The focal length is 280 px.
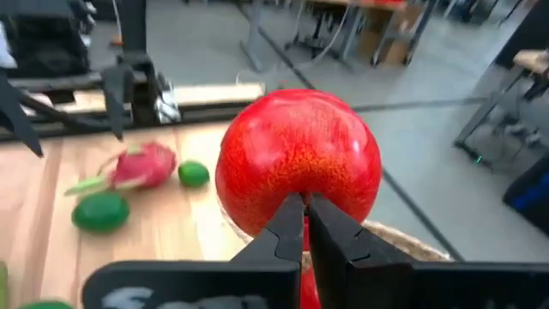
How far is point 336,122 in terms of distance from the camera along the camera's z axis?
0.117 metres

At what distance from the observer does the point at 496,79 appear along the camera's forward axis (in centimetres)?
375.6

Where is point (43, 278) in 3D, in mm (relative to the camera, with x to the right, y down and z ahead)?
(-350, 184, 413)

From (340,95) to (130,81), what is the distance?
8.214 feet

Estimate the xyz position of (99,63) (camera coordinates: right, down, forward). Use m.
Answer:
(-1.502, -0.795, 2.348)

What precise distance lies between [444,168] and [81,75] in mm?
2388

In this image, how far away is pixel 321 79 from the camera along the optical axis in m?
2.801

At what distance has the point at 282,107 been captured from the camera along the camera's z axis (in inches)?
4.76

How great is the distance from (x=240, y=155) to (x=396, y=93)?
312.3 cm

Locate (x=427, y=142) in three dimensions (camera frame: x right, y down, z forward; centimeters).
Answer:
(128.7, -11.2, 233.7)

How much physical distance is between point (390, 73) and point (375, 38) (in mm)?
445

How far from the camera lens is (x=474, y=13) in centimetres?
509.8

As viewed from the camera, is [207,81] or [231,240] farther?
[207,81]

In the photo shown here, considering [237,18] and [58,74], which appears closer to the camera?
[58,74]

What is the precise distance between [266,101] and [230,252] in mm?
427

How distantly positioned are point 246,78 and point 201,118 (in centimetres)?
194.8

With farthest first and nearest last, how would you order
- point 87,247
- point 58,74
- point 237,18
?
point 237,18 > point 87,247 > point 58,74

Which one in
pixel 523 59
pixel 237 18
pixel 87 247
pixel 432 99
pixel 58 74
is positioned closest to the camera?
pixel 58 74

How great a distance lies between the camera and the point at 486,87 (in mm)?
3468

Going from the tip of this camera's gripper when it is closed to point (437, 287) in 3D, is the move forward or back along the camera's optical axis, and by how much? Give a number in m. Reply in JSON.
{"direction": "back", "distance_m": 0.074}

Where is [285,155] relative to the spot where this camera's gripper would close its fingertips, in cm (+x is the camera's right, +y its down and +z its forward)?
(-0.7, -1.9, 0.1)

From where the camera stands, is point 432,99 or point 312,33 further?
point 312,33

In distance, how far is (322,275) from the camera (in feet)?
0.259

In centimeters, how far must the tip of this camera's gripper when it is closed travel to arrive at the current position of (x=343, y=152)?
2.6

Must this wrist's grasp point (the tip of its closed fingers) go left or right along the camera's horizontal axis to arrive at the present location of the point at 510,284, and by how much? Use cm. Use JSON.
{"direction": "right", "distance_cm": 1.9}

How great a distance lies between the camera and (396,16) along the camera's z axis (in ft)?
9.730

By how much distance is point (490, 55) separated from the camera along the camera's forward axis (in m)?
4.470
